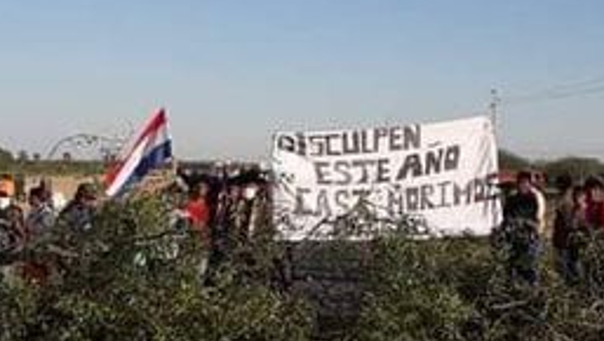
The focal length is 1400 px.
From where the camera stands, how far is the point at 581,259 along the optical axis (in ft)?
39.1

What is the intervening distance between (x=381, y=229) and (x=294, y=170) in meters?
3.04

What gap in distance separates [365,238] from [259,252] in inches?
35.9

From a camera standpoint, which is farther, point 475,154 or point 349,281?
point 475,154

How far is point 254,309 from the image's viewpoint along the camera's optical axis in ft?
35.9

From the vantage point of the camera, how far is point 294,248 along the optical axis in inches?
491

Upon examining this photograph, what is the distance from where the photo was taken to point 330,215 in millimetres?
14425

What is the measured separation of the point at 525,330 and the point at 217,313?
8.10 feet

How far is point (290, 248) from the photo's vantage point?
486 inches

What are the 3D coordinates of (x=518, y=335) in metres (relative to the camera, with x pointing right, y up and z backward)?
(1.73, -1.32, -11.23)

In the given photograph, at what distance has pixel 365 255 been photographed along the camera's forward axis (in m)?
11.8

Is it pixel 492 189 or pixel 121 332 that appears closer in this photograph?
pixel 121 332

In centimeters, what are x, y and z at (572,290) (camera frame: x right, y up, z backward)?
(219, -97, -1134)

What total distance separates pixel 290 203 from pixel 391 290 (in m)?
3.67

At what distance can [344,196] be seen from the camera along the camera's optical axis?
48.2 feet

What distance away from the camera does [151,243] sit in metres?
11.5

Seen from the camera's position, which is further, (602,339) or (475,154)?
(475,154)

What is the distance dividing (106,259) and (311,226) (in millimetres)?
2925

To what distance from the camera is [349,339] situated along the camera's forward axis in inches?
420

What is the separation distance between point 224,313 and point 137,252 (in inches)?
40.5

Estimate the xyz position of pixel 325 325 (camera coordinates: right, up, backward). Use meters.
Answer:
(0.19, -1.24, -11.21)
